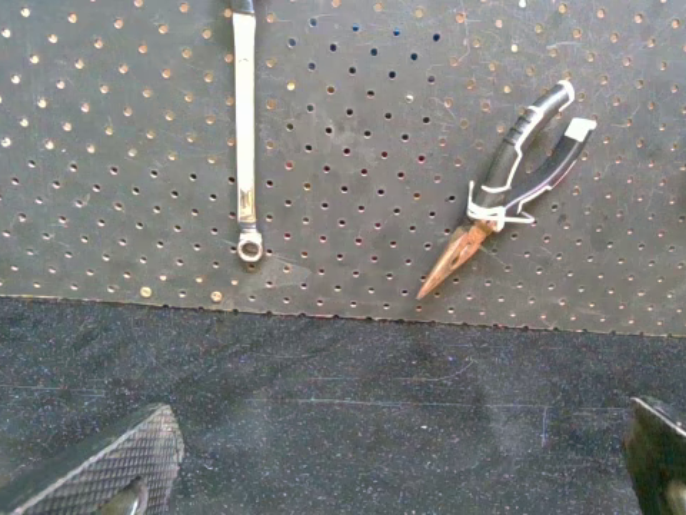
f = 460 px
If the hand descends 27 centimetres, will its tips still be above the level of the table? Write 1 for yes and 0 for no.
0
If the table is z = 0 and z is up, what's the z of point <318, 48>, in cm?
approximately 19.6 centimetres
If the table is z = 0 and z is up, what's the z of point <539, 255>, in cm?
approximately 6.7 centimetres
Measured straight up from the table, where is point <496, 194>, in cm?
approximately 11.9 centimetres
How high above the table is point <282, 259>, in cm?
approximately 4.8 centimetres
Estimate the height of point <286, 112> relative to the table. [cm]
approximately 15.5 centimetres
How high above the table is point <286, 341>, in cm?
approximately 0.0 centimetres
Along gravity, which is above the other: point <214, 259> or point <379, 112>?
point <379, 112>
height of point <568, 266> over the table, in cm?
approximately 6.0 centimetres
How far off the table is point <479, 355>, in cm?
approximately 0.0 centimetres
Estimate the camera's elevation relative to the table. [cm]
approximately 24.3 centimetres
